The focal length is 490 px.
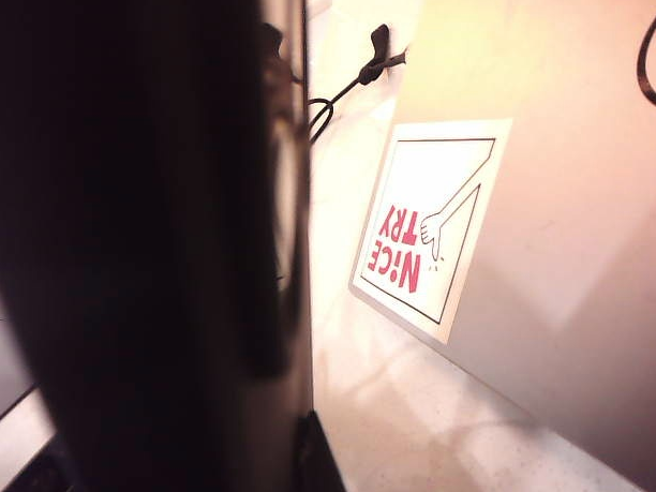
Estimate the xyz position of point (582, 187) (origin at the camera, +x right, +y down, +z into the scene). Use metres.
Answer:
(0.078, -0.018, 0.150)

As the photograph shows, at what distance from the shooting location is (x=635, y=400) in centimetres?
12.3

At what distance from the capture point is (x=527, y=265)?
163 mm

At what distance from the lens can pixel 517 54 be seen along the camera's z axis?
0.188 meters

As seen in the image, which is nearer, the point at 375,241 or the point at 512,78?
the point at 512,78

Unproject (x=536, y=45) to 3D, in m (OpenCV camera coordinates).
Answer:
(0.077, -0.074, 0.179)

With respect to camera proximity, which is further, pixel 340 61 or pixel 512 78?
pixel 340 61

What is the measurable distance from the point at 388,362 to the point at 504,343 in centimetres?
10.8

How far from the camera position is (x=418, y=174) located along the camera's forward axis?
0.234 metres

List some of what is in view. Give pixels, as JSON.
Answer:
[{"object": "phone", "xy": [143, 235]}]

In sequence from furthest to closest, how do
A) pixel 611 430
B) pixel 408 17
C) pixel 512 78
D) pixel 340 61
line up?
pixel 340 61
pixel 408 17
pixel 512 78
pixel 611 430

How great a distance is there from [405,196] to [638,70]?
0.116m

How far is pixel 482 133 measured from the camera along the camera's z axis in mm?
197

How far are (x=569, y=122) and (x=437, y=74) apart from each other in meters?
0.093

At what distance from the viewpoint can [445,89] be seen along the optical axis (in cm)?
22.8

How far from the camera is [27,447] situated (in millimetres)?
147

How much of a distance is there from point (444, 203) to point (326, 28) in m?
0.327

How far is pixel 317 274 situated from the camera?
0.375 meters
